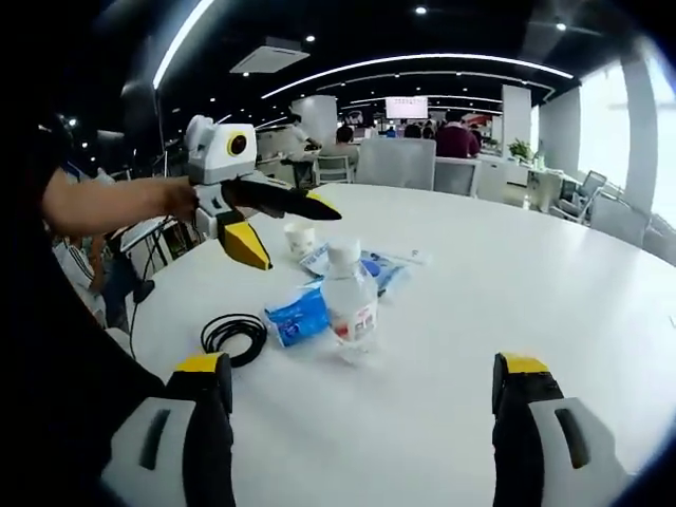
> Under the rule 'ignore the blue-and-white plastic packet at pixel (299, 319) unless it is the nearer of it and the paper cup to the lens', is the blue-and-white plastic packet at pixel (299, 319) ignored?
no
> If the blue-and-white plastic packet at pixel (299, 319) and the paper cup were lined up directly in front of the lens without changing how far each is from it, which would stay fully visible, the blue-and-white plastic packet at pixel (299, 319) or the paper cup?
the blue-and-white plastic packet
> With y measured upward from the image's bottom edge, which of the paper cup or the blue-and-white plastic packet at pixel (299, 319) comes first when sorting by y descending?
the paper cup
